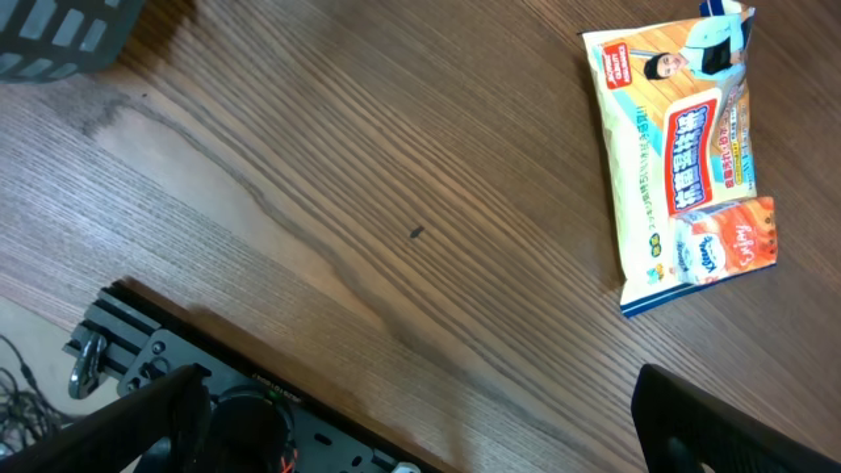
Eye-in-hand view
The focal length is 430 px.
[INFO] the colourful snack packet at <726, 234> left or right of hand: right
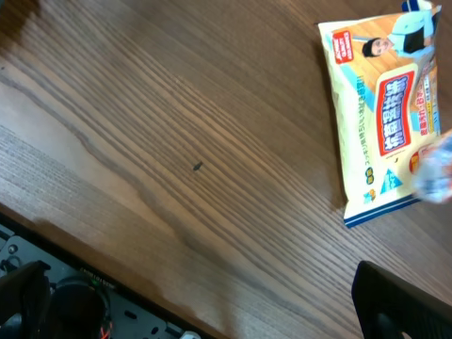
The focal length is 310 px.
[INFO] the colourful snack packet at <379, 48> left or right of hand: right
